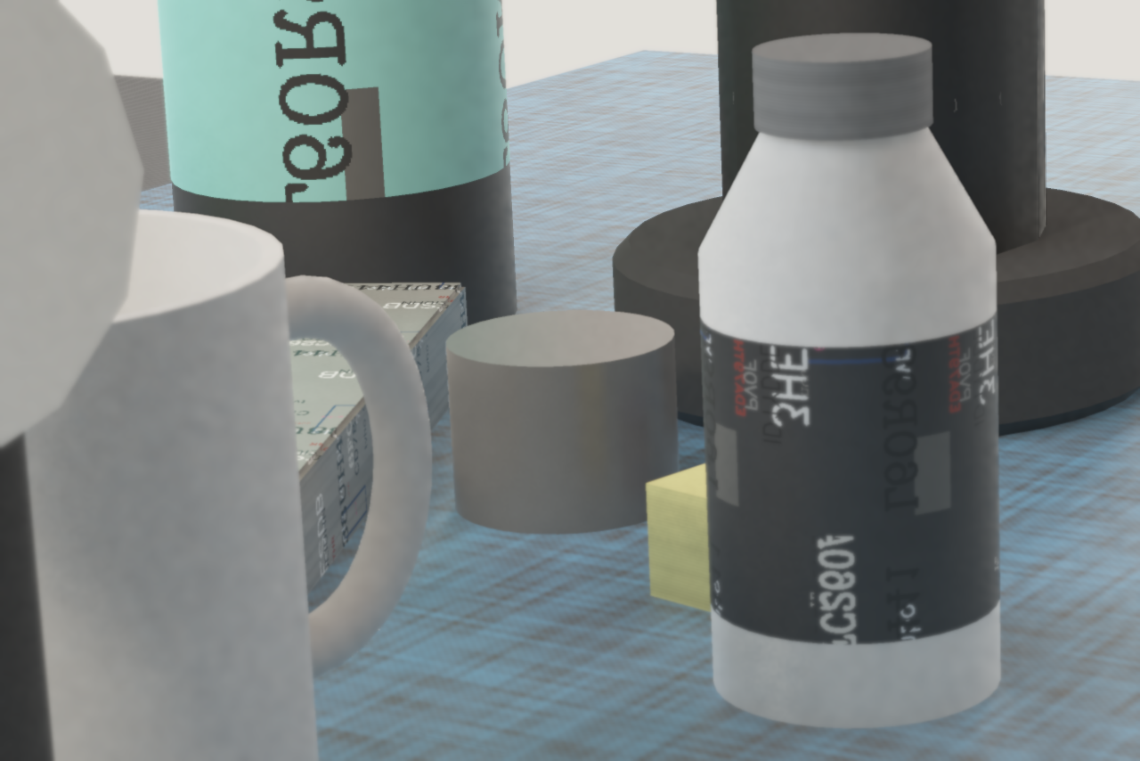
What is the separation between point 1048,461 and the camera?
2.268 feet

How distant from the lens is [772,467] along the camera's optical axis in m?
0.54

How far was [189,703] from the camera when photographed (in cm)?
45.8

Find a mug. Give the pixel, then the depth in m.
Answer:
(211, 506), 0.456 m

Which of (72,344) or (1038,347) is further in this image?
(1038,347)

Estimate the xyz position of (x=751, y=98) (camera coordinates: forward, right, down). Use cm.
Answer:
(73.0, 4.1, -6.4)

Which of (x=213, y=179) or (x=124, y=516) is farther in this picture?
(x=213, y=179)

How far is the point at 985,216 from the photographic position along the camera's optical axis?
0.72 m

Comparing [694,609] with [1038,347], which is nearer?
[694,609]

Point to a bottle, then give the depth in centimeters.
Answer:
(850,401), 52.9 centimeters

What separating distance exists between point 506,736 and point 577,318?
15.7 cm

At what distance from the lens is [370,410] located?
530 millimetres

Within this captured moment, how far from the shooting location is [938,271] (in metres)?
0.53

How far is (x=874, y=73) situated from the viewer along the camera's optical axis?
526 mm

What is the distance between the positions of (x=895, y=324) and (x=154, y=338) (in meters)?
0.14

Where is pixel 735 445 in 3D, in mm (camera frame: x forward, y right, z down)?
(542, 28, 11)

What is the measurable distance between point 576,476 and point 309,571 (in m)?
0.06

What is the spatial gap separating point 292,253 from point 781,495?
28.7cm

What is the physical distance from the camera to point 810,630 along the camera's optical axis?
0.54m
